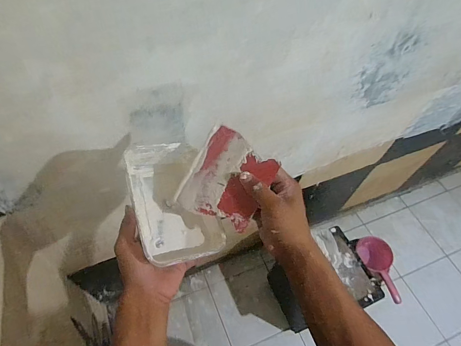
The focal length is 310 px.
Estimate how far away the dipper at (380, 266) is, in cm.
120.5
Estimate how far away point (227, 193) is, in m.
0.41
